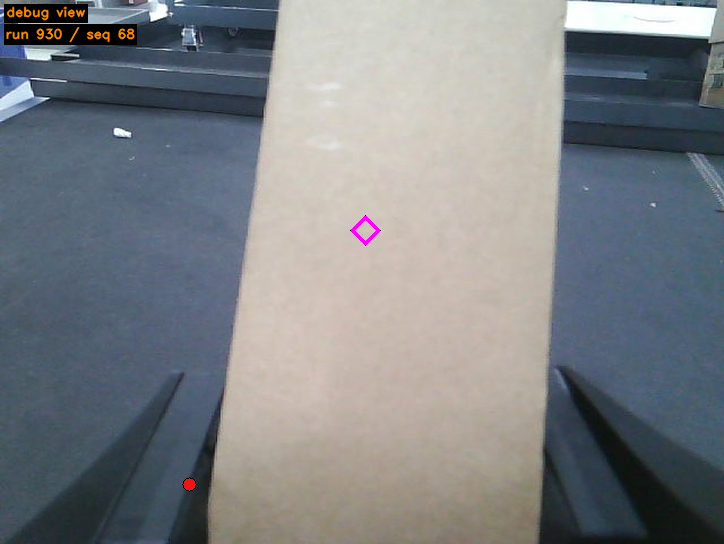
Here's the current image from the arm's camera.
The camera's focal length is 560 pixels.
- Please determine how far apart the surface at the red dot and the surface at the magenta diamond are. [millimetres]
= 42
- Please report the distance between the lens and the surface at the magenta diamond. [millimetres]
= 83
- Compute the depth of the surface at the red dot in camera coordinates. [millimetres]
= 75
